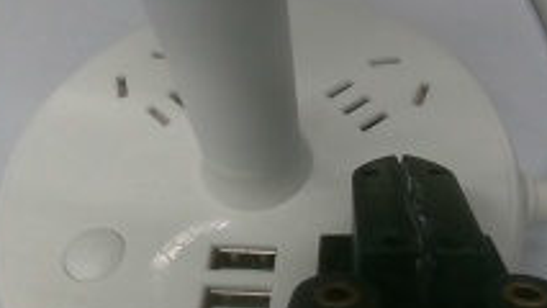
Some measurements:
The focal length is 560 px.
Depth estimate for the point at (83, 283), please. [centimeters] 11.4 cm
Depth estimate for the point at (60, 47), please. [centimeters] 19.9 cm
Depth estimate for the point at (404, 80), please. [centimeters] 13.6 cm
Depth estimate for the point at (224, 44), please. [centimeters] 8.5 cm
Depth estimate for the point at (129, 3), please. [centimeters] 21.0 cm
